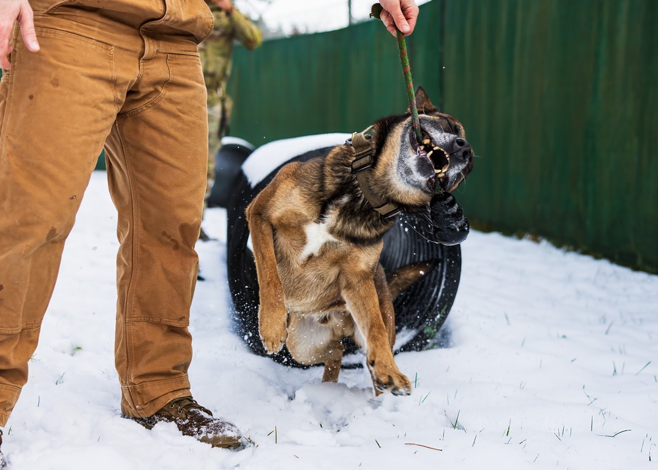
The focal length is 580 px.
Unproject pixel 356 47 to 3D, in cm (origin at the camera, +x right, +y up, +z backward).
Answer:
(43, 291, -903)

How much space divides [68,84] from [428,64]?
6.59 meters

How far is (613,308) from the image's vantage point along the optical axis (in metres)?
4.16

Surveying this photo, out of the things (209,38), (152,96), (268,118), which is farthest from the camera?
(268,118)

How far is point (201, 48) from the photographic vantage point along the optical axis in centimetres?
523

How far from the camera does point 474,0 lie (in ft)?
22.6

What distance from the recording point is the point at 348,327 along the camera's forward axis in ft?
9.90

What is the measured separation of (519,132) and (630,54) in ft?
4.92

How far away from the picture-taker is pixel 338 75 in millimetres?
9492

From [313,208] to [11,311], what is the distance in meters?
1.31

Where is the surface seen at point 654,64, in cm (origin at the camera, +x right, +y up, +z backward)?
(273, 143, -490)

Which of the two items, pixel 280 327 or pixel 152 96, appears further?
pixel 280 327

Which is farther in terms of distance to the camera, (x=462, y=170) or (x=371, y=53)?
(x=371, y=53)

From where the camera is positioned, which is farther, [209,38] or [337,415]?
[209,38]

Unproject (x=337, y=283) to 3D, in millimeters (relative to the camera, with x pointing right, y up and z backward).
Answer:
(40, -233, -2812)

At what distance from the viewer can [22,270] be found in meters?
1.59

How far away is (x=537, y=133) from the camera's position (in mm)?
6207

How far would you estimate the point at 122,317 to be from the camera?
2045 mm

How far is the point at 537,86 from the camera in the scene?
20.3ft

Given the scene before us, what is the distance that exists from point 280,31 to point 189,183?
1334 centimetres

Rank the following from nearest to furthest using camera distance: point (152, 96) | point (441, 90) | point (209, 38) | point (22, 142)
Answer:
point (22, 142) < point (152, 96) < point (209, 38) < point (441, 90)

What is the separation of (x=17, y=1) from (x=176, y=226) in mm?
849

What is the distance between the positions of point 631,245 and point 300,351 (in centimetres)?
361
